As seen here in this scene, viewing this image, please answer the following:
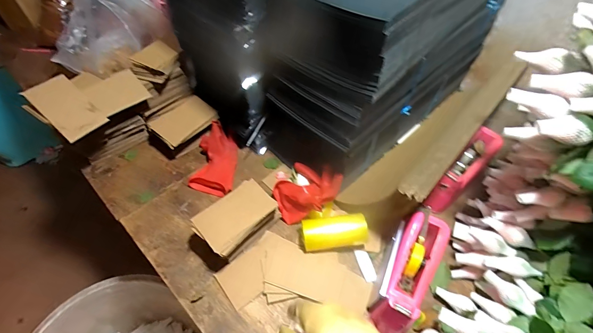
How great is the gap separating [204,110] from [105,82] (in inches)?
8.26

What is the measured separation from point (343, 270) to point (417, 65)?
1.279 feet

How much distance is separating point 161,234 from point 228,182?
0.17 meters

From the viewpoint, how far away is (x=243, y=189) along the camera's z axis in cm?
59.4

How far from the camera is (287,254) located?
0.59 m

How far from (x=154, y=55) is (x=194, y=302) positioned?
1.708ft

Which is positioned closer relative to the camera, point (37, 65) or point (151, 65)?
point (151, 65)

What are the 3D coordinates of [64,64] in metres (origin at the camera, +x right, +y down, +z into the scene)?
(-0.625, -0.275, 0.843)

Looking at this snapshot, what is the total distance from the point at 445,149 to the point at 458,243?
0.666 feet

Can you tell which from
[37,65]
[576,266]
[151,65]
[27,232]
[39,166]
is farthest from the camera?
[39,166]

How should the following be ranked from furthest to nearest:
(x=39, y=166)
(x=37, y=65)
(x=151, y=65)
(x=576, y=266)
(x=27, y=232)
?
(x=39, y=166), (x=27, y=232), (x=37, y=65), (x=151, y=65), (x=576, y=266)

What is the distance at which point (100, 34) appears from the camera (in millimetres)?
844

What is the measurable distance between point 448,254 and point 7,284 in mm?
1842

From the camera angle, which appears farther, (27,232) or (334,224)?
(27,232)

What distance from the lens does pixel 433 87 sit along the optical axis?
71.2cm

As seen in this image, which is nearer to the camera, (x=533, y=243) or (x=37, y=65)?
(x=533, y=243)

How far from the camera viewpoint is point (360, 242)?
0.60m

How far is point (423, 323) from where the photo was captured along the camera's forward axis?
534 millimetres

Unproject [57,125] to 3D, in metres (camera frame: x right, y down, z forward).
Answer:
(-0.466, -0.080, 0.610)

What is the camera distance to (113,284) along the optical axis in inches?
39.15

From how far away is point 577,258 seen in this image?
478 mm

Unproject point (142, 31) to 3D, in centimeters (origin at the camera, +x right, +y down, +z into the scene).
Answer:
(-43.9, -38.6, 89.4)

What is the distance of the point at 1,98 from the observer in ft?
4.58
